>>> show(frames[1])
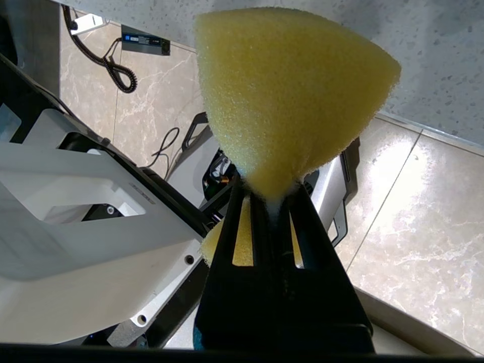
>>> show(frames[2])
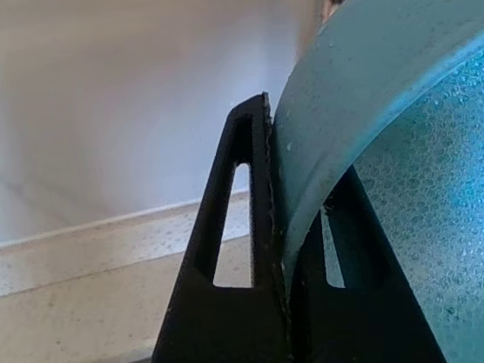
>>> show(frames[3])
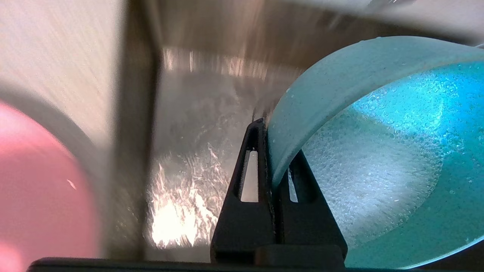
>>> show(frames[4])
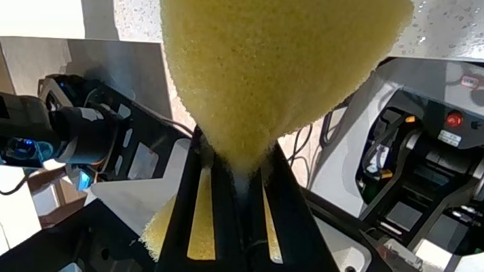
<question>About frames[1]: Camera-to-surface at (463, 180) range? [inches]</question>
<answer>I'd estimate 39.3 inches.</answer>
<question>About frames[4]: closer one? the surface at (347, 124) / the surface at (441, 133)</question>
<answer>It's the surface at (441, 133).</answer>
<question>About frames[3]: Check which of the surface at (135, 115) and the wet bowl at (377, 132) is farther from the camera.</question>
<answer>The surface at (135, 115), it's more distant.</answer>
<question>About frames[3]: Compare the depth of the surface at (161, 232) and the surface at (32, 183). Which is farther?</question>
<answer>Probably the surface at (161, 232).</answer>
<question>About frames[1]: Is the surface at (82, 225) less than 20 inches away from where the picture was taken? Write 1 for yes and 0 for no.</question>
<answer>1</answer>
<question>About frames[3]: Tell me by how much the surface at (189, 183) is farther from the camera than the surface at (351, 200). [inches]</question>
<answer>Depth difference is 9.6 inches.</answer>
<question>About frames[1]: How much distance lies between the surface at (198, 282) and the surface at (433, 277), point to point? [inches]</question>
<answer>About 40.6 inches apart.</answer>
